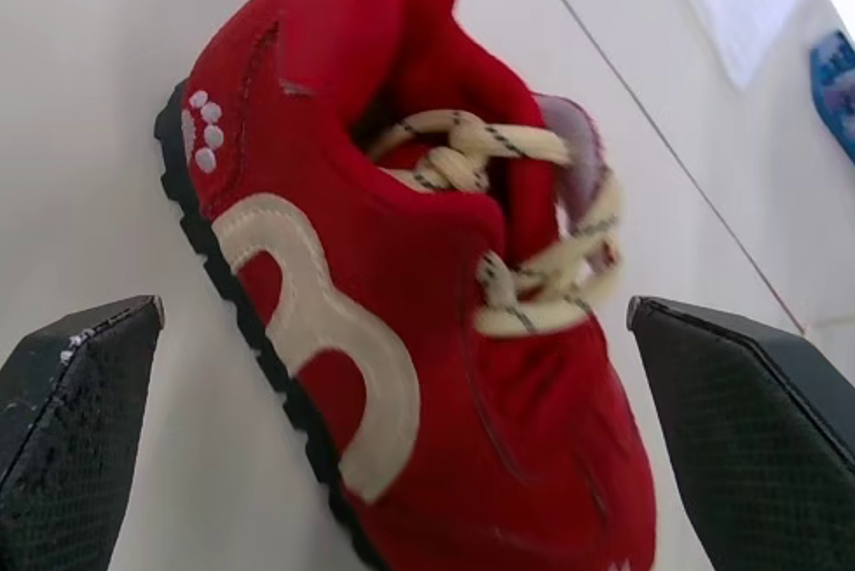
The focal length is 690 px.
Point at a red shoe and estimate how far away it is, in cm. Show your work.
Pixel: (449, 385)
Edges: (274, 388), (616, 206)
Size in the image = sqrt((616 - 274)^2 + (388 - 206)^2) = 387 px
True size ≈ 7.6 cm
Depth = focal length * true size / size in the image = 690 * 7.6 / 387 = 13.6 cm
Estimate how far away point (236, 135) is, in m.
0.132
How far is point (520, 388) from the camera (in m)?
0.129
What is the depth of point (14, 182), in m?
0.121
